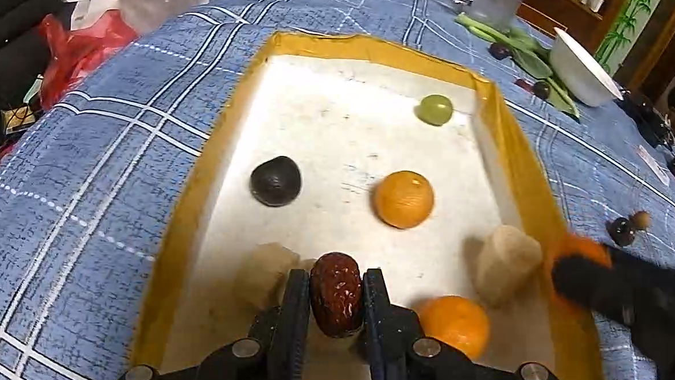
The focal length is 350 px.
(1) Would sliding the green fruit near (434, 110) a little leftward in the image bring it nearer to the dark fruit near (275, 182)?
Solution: yes
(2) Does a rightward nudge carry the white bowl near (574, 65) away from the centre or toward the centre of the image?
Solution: away from the centre
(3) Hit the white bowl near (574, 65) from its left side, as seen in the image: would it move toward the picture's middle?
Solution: no
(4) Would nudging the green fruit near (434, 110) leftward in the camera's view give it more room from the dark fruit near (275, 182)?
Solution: no
